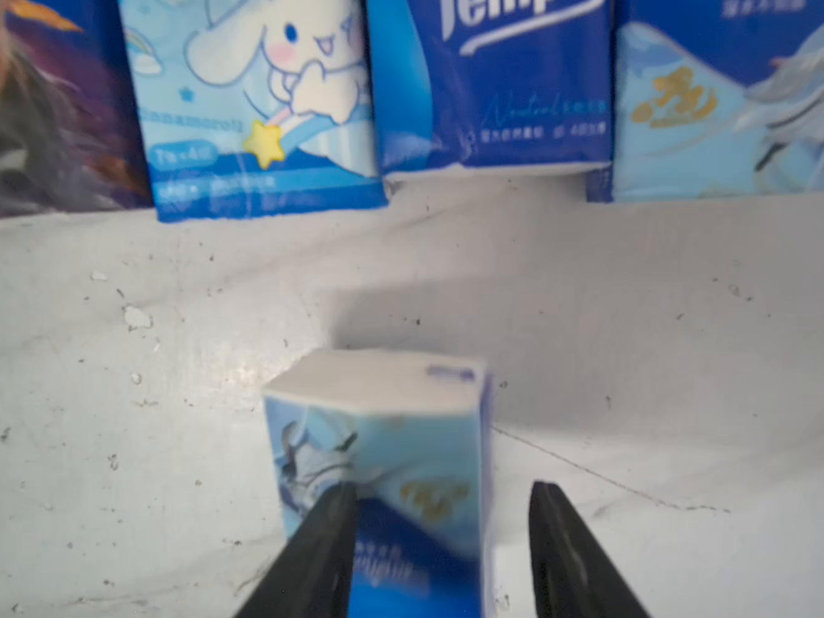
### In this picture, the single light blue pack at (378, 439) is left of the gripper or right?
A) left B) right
A

